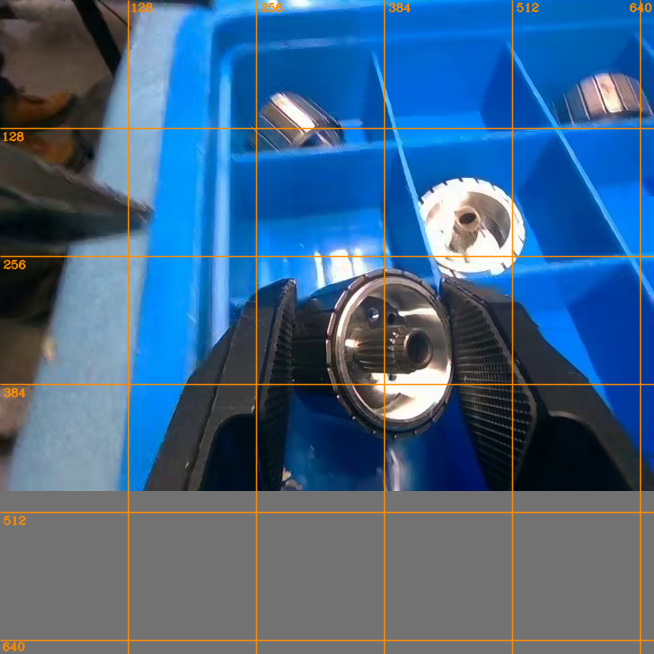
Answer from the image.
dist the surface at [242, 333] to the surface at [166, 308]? 34 mm
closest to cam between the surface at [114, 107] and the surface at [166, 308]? The surface at [166, 308]
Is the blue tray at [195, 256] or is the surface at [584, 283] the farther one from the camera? The surface at [584, 283]
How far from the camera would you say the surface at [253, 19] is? 142 mm
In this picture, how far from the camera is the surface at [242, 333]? 72 mm
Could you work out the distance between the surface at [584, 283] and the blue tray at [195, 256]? 117 mm
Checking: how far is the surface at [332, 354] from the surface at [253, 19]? 122 mm
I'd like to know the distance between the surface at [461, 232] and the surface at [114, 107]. 188 mm
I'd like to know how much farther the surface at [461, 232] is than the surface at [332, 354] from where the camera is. 58 mm
